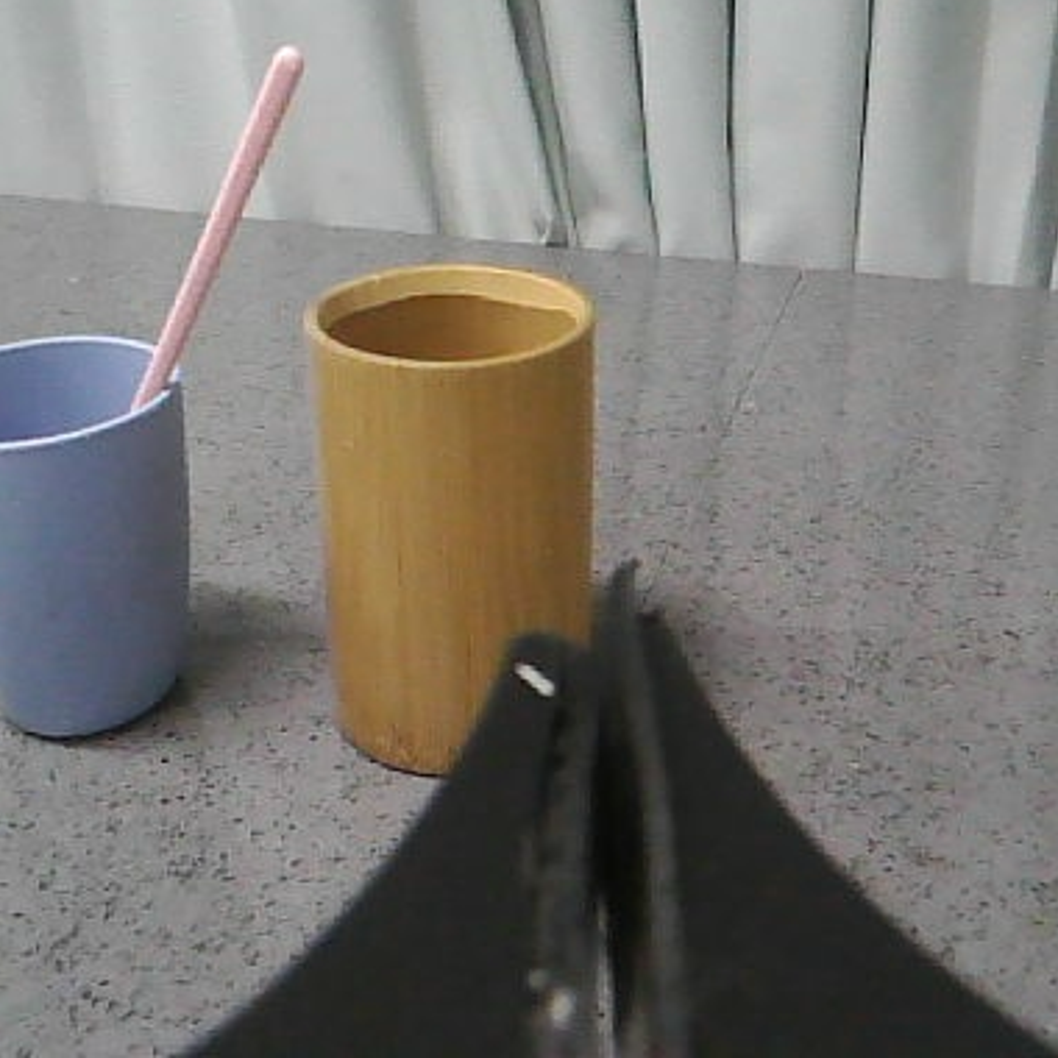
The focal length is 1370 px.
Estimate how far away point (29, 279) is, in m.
0.804
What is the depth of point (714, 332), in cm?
71.7
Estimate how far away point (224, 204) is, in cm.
37.8
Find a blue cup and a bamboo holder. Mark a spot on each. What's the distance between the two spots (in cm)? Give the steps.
Blue cup: pixel (48, 488), depth ≈ 37.0 cm
Bamboo holder: pixel (455, 368), depth ≈ 33.9 cm
Difference across the image ≈ 11.6 cm
Depth difference = 37.0 − 33.9 = 3.1 cm
Distance = √(difference across the image² + depth difference²) = √(11.6² + 3.1²) = 12.0 cm
